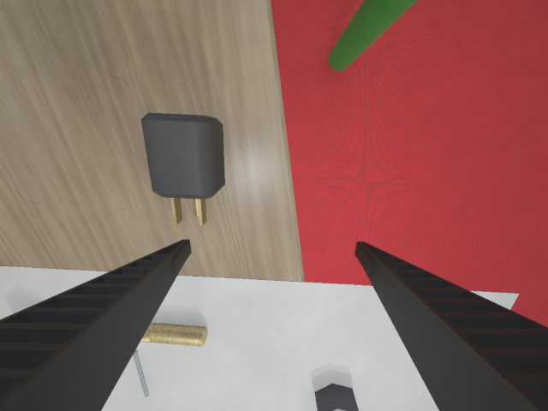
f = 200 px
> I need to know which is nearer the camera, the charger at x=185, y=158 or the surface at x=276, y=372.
The charger at x=185, y=158.
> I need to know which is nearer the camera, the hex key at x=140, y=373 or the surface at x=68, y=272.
The surface at x=68, y=272.
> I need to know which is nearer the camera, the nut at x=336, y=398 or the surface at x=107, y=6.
The surface at x=107, y=6.
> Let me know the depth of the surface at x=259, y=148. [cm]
10.9 centimetres.
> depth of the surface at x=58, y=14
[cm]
9.1 centimetres.
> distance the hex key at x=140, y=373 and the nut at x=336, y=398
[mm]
160 millimetres.
